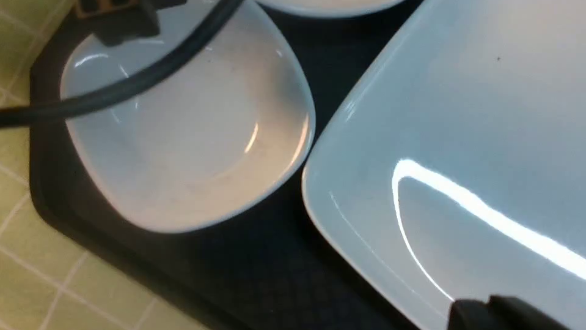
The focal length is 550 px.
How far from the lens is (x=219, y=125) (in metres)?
0.326

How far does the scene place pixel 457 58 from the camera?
329 mm

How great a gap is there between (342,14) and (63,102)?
16.5cm

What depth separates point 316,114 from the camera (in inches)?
12.93

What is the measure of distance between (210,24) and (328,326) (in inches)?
7.27

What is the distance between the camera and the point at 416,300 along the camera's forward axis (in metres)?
0.302

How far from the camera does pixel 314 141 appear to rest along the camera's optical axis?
0.325 m

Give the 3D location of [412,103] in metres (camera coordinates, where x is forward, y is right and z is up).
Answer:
(0.326, 0.070, 0.035)

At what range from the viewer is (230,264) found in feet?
1.025

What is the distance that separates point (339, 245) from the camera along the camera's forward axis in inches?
11.90

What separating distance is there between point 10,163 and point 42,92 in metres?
0.046

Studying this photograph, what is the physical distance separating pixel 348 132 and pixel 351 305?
0.319 feet

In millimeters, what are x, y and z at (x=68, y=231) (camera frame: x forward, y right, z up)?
(319, -130, -39)

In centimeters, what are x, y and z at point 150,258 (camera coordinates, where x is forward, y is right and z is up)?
(31.5, -8.2, -5.3)

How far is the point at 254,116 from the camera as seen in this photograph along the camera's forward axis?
32.6 centimetres

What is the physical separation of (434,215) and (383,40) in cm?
10.7

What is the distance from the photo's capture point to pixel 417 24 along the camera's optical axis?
0.327m

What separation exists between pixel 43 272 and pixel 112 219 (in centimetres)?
5.0
